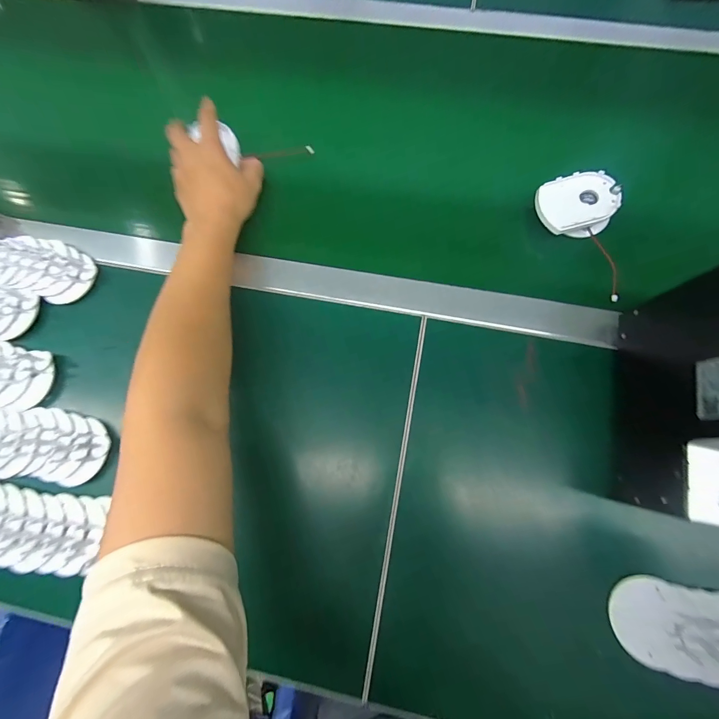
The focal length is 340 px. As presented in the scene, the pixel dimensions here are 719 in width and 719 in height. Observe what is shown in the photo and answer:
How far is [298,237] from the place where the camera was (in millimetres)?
522

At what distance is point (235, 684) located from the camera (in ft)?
0.51

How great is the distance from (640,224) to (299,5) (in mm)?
631

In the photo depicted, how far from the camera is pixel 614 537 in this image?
47.4 cm

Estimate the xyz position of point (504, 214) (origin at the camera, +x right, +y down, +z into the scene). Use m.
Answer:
(0.173, -0.174, 0.407)

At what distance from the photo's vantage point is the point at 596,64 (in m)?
0.46

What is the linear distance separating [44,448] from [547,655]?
727 mm

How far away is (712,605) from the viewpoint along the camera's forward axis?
0.913 feet

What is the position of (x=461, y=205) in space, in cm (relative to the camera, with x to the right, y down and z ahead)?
(13.3, -20.1, 44.4)

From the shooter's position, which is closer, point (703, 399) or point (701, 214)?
point (703, 399)

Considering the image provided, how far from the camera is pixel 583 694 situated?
489 mm

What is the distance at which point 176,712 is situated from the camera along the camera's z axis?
5.36 inches

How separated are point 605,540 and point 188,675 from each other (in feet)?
1.82

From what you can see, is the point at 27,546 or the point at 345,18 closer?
the point at 27,546

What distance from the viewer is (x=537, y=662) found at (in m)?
0.53

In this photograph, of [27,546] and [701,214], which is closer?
[27,546]

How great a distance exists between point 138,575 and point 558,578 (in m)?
0.60

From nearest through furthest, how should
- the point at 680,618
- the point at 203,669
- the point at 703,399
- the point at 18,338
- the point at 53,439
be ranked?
the point at 203,669
the point at 703,399
the point at 680,618
the point at 53,439
the point at 18,338

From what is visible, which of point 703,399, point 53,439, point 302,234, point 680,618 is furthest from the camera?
point 302,234

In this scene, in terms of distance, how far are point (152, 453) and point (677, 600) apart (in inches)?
16.62

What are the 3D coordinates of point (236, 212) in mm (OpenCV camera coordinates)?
(-134, -161, 370)

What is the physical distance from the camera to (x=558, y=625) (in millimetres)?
524

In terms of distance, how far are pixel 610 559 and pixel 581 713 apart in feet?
0.74
